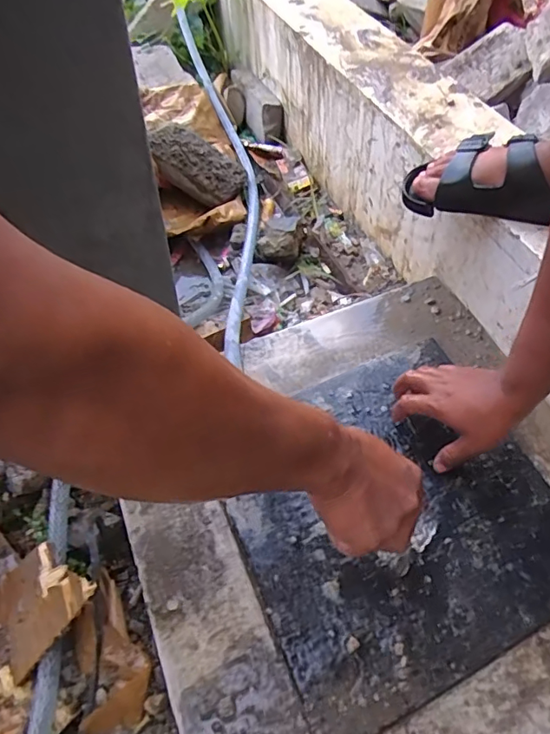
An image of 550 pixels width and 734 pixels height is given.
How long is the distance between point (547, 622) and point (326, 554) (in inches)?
8.79

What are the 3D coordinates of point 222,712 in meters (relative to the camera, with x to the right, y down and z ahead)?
(-0.044, 0.303, 0.467)

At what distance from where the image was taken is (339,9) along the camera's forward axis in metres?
0.98

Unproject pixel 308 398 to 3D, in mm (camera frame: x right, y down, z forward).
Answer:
(44, 39, 639)

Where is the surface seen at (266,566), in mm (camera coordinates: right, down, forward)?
(-7, 202, 531)

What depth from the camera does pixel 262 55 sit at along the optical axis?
1131mm

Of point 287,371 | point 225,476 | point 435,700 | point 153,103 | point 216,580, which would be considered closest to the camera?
point 225,476

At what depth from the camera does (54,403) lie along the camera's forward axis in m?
0.21

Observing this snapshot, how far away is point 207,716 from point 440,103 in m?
0.84

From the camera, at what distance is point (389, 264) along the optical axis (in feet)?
2.88

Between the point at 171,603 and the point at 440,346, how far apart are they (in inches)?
17.68

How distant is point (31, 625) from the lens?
1.729ft

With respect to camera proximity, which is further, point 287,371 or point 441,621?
point 287,371

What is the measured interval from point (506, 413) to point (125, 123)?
48.5 centimetres

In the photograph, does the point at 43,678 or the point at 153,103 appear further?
the point at 153,103

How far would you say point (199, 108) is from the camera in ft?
3.48

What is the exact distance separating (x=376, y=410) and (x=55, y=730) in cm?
44.4

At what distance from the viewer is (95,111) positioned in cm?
48.6

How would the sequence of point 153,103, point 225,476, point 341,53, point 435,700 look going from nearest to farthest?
point 225,476
point 435,700
point 341,53
point 153,103

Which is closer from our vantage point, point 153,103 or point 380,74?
point 380,74

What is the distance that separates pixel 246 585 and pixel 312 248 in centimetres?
61.5

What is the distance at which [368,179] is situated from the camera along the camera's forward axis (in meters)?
0.86

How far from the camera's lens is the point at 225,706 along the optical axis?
0.47 metres
